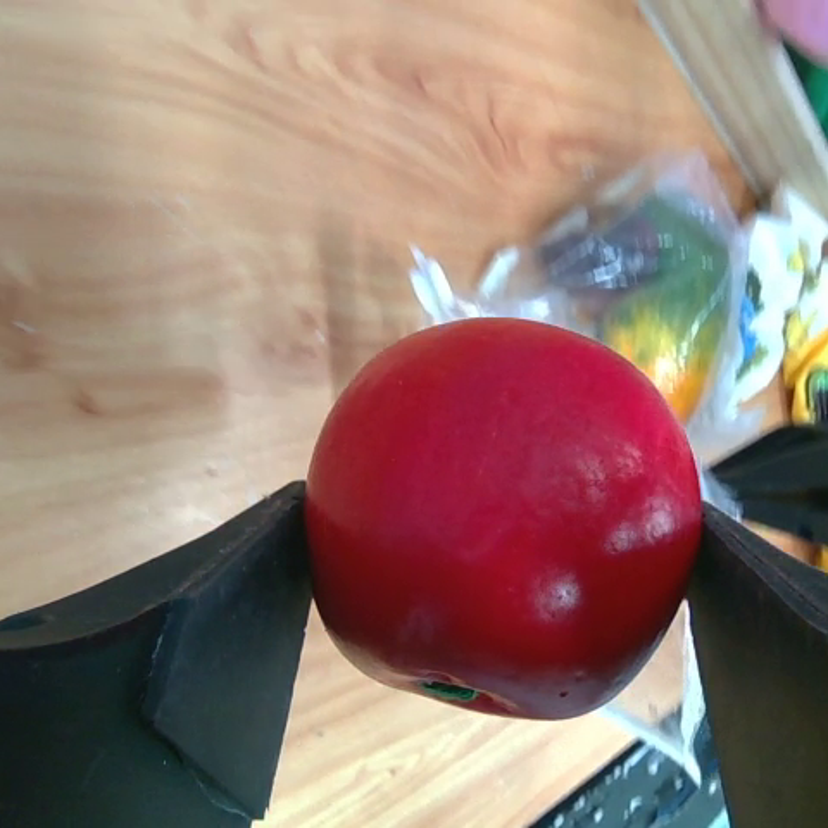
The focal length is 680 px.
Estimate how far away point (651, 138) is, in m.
0.39
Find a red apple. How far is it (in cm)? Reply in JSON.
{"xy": [502, 504], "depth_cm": 10.1}
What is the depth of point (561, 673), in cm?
10.8
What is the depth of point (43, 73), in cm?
18.3
